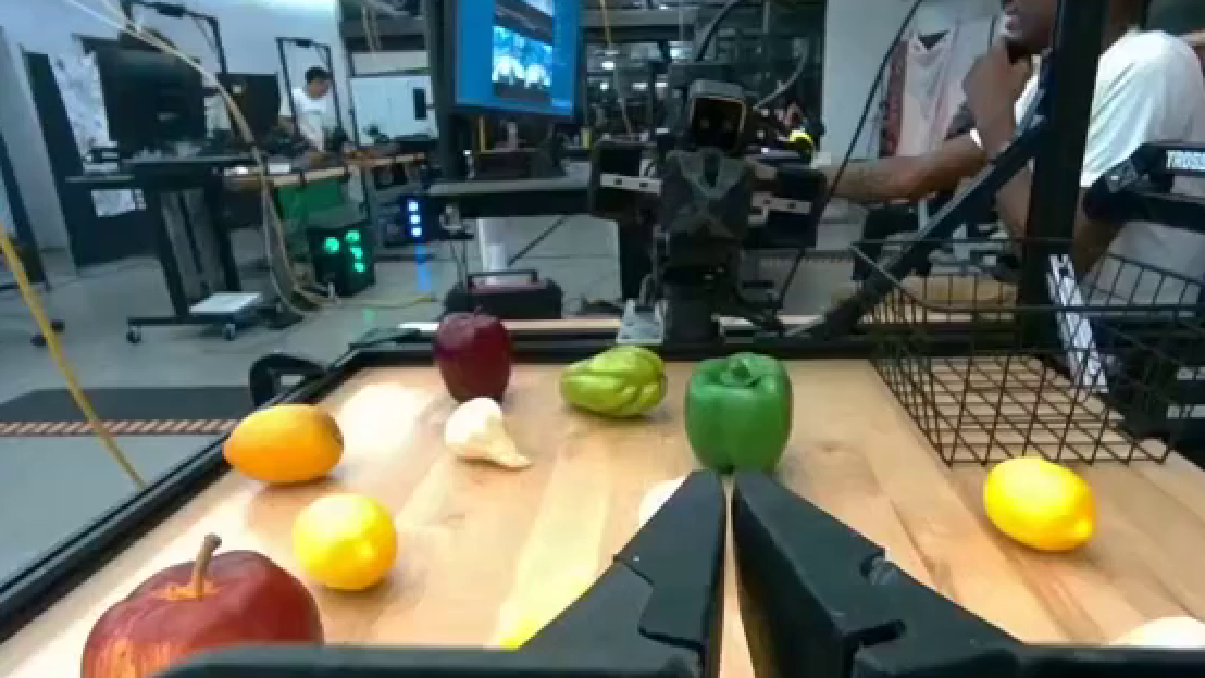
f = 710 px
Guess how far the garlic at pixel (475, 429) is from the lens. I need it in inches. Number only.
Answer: 20.9
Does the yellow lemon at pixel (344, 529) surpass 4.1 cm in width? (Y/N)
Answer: Y
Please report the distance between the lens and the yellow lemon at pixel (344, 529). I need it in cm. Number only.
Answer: 38.1
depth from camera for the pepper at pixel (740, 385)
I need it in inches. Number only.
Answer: 19.1
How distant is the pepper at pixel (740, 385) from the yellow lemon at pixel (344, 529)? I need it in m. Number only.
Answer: 0.261
